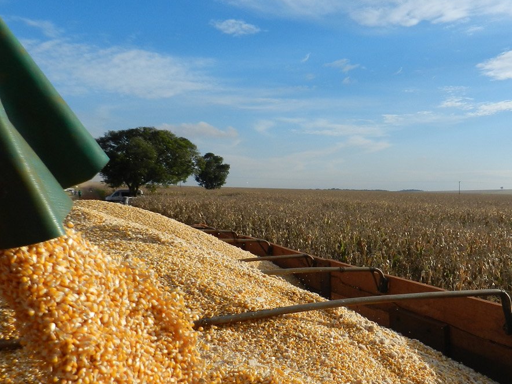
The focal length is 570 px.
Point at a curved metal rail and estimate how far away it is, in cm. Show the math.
Pixel: (366, 300)
Edges: (194, 322), (510, 298)
Apparent size = √((510 - 194)² + (322 - 298)²) = 317 px
True size ≈ 117.0 cm
Depth = focal length × true size / apparent size = 570 × 117.0 / 317 = 210.4 cm
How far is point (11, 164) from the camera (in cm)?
103.6
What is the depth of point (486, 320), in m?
2.177
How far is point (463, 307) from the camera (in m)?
2.279
